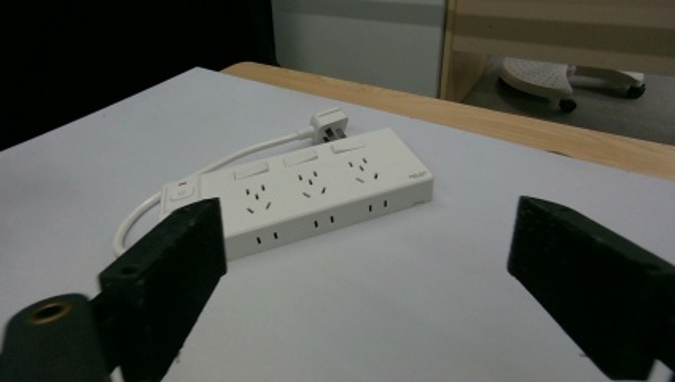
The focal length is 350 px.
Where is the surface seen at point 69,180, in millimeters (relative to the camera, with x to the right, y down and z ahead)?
(-281, -10, 360)

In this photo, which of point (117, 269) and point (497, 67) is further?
point (497, 67)

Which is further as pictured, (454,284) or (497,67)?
(497,67)

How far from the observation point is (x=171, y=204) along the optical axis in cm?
27.2

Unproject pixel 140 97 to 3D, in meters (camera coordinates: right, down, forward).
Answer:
(-0.295, -0.140, 0.518)

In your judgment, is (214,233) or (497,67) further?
(497,67)

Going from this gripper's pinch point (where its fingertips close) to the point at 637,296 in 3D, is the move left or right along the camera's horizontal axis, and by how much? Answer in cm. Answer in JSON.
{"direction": "right", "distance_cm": 4.8}

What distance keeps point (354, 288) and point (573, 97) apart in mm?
1865

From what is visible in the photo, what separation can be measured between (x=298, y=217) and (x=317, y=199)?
0.021 m

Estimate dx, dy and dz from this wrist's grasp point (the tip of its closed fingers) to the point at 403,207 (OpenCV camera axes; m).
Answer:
(0.045, 0.007, 0.166)

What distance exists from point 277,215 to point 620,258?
209 mm

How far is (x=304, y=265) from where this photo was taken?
0.806 ft

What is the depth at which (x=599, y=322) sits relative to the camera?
74 mm

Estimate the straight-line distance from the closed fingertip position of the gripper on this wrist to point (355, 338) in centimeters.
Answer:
11.9

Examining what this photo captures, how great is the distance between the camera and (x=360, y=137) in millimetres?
321

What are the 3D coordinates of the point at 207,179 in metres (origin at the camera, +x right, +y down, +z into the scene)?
(-0.110, -0.010, 0.294)

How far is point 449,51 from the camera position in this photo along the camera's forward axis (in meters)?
1.365

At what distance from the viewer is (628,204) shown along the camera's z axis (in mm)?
261

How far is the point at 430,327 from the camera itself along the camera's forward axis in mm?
202

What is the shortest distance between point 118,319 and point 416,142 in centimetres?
32.3

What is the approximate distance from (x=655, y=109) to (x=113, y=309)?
2037 mm

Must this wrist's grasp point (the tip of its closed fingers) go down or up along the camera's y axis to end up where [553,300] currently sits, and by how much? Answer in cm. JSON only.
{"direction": "down", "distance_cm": 2.1}

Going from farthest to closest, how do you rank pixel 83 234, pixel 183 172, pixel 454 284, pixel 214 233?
pixel 183 172
pixel 83 234
pixel 454 284
pixel 214 233

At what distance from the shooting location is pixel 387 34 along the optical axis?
56.62 inches

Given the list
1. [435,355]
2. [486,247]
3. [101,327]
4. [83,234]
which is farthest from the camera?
[83,234]

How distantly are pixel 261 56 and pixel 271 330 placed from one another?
53.73 inches

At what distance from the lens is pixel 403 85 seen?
1.535m
